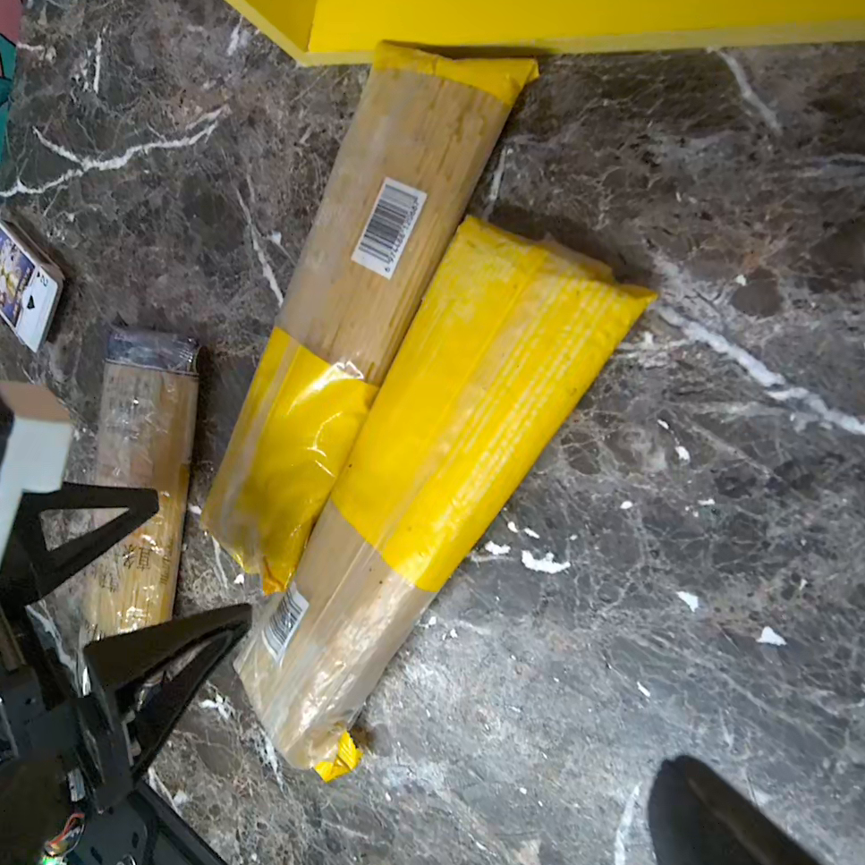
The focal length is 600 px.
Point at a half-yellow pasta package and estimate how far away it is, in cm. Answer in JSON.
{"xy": [526, 316], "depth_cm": 24.7}
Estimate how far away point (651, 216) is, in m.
0.248
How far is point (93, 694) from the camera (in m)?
0.221
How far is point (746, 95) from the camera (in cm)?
23.0
